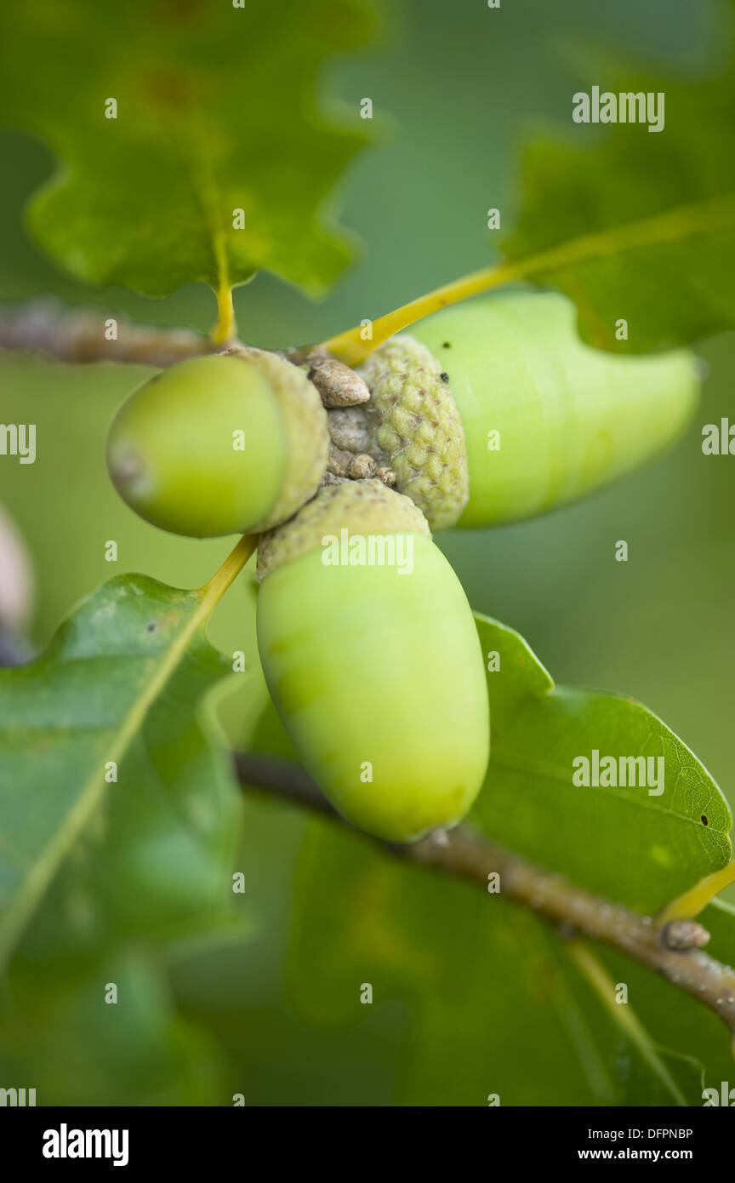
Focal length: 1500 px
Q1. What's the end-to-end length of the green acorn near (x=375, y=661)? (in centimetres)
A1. 2.6

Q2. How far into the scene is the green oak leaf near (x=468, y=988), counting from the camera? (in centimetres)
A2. 15.3

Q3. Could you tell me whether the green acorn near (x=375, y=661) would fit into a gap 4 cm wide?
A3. Yes.

